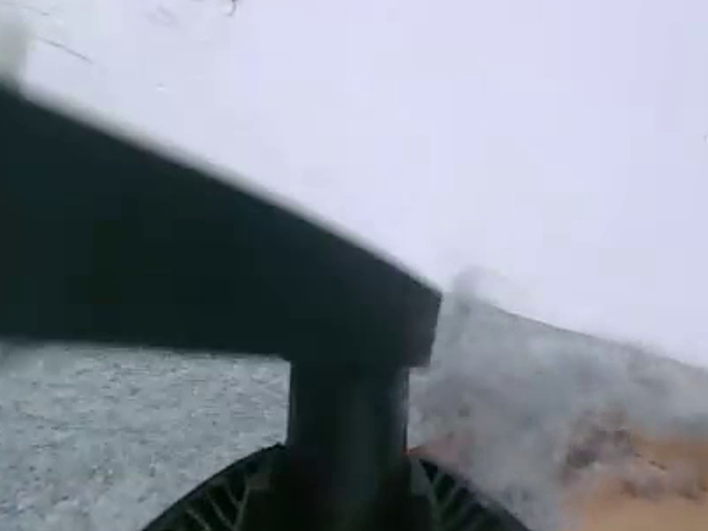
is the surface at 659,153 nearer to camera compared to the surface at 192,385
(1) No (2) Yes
(1) No
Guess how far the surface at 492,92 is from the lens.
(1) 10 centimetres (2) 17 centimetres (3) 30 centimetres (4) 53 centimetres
(4) 53 centimetres
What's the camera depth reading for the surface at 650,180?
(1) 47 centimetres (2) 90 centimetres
(1) 47 centimetres
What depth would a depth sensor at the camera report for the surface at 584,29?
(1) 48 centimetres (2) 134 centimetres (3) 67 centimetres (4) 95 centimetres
(1) 48 centimetres
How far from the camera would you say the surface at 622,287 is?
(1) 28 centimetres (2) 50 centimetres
(2) 50 centimetres
